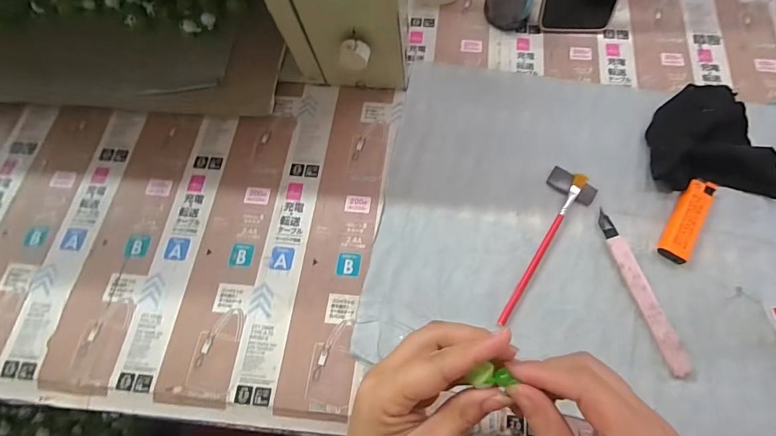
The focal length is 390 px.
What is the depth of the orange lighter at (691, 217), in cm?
34.3
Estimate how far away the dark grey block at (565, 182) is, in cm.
35.6
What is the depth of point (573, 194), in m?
0.333
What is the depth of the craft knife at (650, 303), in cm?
32.1
